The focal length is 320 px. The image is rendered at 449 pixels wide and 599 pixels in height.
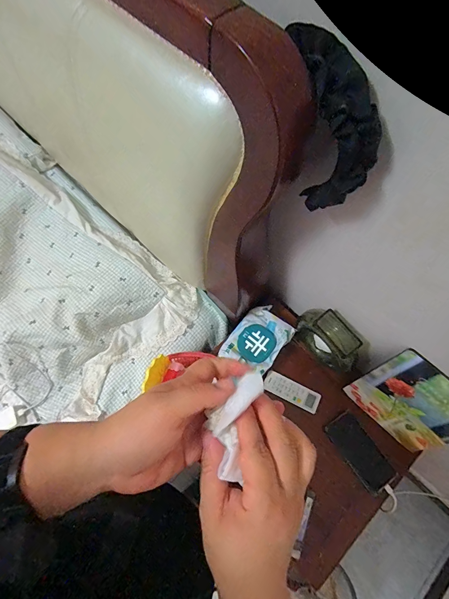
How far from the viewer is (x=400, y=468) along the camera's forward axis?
0.723 metres

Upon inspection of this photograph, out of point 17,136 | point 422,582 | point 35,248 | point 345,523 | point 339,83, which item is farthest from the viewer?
point 422,582

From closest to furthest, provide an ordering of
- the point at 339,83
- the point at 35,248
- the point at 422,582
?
the point at 339,83 → the point at 35,248 → the point at 422,582

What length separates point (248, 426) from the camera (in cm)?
23.8

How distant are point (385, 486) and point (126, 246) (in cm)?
86.0

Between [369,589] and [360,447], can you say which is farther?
[369,589]

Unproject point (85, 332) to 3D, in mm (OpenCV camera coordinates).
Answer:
(-329, 79, 752)

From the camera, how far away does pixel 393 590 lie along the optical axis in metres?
1.142

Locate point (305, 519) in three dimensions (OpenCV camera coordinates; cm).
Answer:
(17.7, 48.1, 69.3)

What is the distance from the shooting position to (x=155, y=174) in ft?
2.360

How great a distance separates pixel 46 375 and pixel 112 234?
15.74 inches

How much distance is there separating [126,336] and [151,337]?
0.198 ft

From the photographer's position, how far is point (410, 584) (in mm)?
1134

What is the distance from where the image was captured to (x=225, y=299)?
831mm

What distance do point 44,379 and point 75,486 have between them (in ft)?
2.095

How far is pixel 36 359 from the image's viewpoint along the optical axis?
76.4 centimetres

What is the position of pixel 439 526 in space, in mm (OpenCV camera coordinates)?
(804, 847, 1182)

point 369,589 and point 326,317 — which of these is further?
point 369,589

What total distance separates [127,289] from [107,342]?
14.2cm

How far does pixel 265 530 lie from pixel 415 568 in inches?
56.03

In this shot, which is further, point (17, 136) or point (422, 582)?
point (422, 582)

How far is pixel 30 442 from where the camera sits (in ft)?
0.775

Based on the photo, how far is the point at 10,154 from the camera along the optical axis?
2.943 ft
